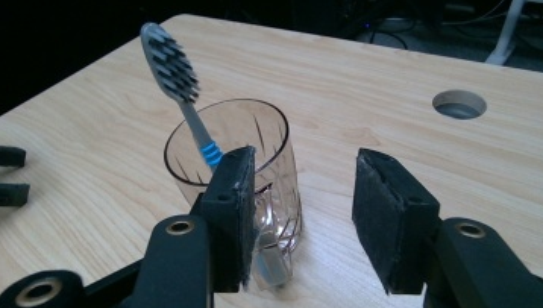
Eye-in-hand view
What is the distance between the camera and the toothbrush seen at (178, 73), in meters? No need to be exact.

0.12

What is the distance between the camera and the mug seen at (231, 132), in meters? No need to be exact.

0.24

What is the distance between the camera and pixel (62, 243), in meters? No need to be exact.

0.30

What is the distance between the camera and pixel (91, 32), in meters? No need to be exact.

0.87

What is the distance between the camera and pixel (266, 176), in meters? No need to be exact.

0.18

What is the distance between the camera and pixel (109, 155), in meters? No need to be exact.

0.38

